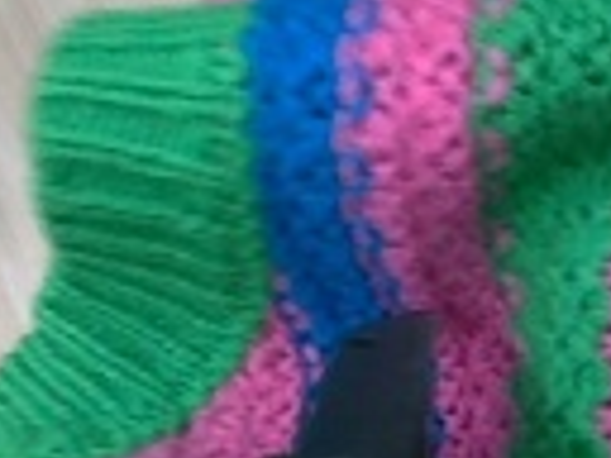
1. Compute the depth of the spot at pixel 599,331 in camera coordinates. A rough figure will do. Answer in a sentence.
The spot at pixel 599,331 has a depth from the camera of 0.09 m.
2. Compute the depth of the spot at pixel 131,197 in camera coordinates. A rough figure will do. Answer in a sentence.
The spot at pixel 131,197 has a depth from the camera of 0.10 m.
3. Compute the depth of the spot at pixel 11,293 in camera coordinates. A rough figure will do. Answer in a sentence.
The spot at pixel 11,293 has a depth from the camera of 0.20 m.
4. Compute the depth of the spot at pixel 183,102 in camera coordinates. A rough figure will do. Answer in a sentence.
The spot at pixel 183,102 has a depth from the camera of 0.10 m.
